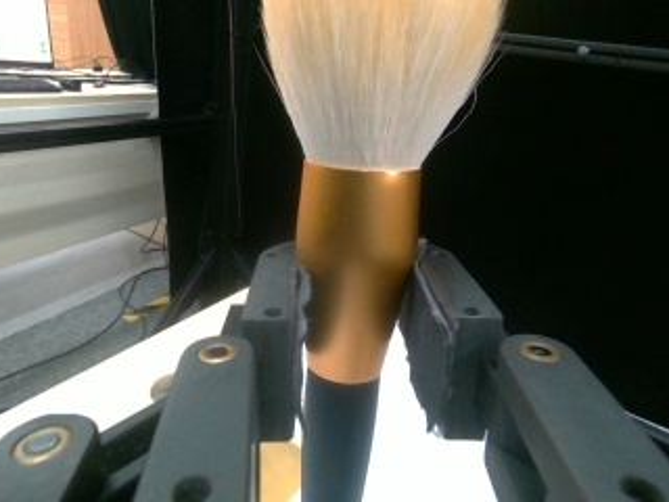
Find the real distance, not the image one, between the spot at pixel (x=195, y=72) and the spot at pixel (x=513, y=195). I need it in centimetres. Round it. 91 cm.
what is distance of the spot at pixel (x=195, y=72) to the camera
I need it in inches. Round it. 49 in.
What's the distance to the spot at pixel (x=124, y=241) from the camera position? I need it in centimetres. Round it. 195 cm.
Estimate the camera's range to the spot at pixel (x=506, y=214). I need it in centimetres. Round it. 106 cm.
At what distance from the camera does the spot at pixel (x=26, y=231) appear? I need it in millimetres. 1301 mm.
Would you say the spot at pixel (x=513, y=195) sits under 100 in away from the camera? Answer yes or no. Yes.
